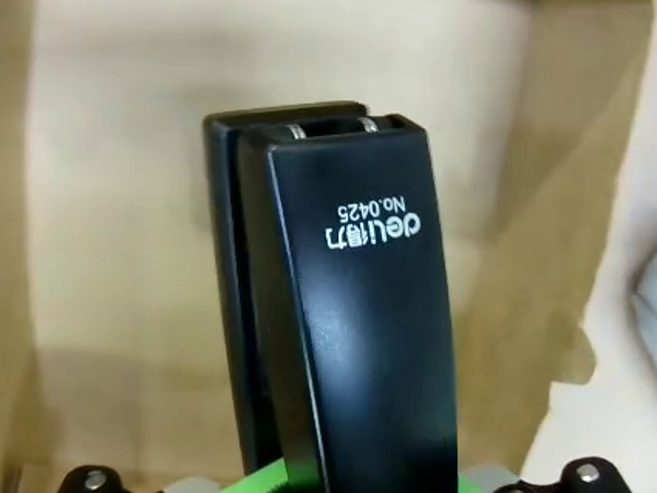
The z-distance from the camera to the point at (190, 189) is 0.202 meters.
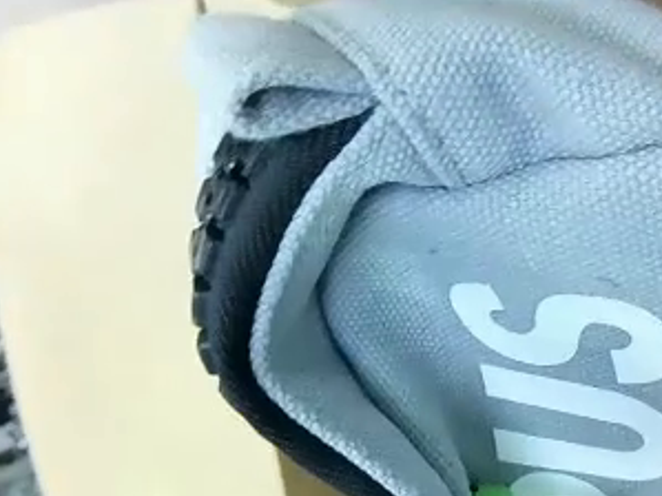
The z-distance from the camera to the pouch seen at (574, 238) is 0.120 meters.
